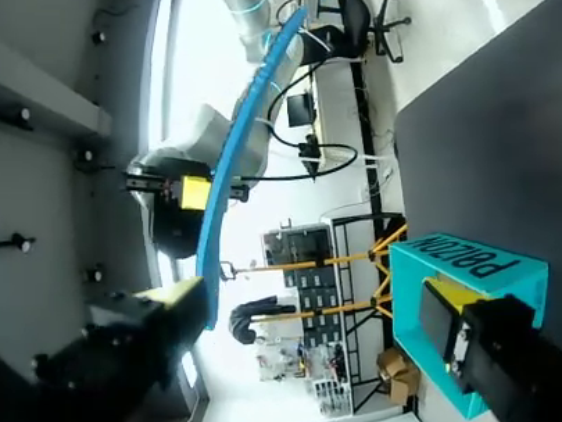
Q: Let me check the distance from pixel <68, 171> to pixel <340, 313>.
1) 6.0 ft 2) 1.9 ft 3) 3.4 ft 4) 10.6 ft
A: 4
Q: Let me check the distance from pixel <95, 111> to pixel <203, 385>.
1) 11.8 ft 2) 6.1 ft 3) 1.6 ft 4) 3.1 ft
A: 1
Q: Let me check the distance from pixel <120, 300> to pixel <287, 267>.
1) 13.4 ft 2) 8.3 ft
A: 2
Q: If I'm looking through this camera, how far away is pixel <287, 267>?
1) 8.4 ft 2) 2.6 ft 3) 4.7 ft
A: 1
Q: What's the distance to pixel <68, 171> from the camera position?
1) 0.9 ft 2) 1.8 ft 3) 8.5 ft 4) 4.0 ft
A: 3
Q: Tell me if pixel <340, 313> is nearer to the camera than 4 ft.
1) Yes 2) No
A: 2
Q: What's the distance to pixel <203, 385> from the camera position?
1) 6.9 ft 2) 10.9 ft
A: 2
